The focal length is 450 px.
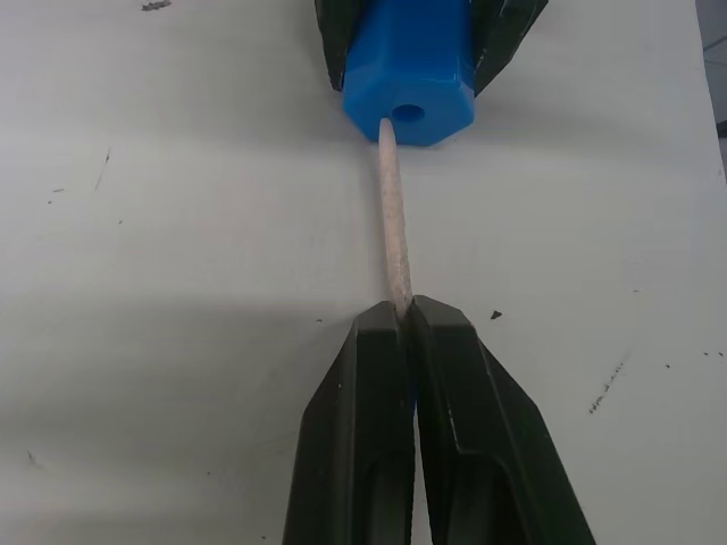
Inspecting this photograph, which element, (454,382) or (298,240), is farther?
(298,240)

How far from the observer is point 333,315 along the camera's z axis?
0.11 m

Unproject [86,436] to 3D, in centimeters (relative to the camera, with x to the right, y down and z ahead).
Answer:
(-5.8, 3.5, 9.3)

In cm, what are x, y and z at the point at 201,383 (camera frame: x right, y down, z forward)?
(-3.6, 2.5, 9.8)

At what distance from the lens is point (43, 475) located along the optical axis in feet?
0.30

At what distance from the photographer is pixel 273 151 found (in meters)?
0.12

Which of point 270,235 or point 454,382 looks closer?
point 454,382

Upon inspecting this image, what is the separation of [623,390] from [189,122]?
0.13 meters

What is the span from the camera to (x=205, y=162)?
113 millimetres

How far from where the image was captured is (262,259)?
0.353 feet

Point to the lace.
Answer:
(393,233)

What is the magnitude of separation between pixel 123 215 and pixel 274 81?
0.172 feet

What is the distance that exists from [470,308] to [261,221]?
0.06 meters

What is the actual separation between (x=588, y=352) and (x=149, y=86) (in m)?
0.13

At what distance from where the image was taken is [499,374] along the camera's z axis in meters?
0.07

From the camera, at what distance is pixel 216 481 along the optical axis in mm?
94

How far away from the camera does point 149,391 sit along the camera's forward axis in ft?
0.32

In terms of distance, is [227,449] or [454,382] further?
[227,449]
